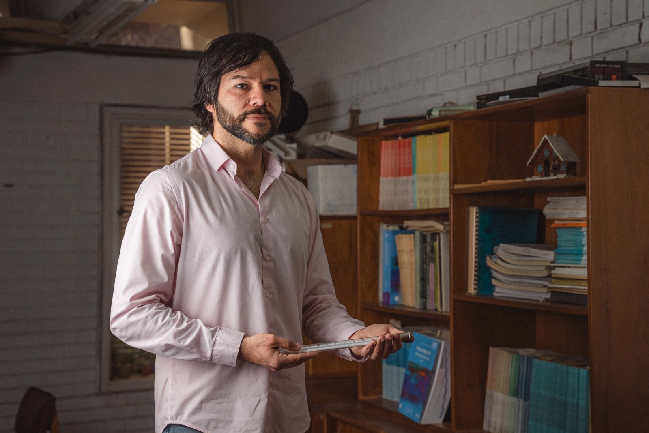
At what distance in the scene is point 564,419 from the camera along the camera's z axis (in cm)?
242

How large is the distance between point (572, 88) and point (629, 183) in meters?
0.40

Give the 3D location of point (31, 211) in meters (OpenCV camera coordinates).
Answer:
(-2.22, -0.04, 5.02)

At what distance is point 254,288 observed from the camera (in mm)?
1767

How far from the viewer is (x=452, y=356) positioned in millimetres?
2805

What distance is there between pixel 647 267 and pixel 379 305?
55.2 inches

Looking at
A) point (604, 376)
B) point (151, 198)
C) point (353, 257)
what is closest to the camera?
point (151, 198)

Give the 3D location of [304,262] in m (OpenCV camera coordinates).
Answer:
(-0.06, 0.14, 1.99)

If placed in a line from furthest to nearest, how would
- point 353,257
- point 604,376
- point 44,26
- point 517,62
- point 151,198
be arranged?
point 44,26
point 353,257
point 517,62
point 604,376
point 151,198

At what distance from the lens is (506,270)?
2672 mm

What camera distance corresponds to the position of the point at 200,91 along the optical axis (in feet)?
6.64

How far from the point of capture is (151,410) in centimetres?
530

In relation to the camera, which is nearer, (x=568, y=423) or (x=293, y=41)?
(x=568, y=423)

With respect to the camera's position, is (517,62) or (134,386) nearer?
(517,62)

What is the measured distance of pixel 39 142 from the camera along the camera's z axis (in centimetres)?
505

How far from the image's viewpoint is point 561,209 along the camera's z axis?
100 inches

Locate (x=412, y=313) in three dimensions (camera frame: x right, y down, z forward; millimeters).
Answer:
(413, 457, 3113)

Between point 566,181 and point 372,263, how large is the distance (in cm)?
132

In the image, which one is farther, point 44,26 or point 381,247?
point 44,26

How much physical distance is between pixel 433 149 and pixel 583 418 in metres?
1.34

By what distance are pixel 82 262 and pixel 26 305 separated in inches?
20.0

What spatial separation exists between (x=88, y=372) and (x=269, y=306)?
3883mm

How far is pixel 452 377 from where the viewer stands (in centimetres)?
280
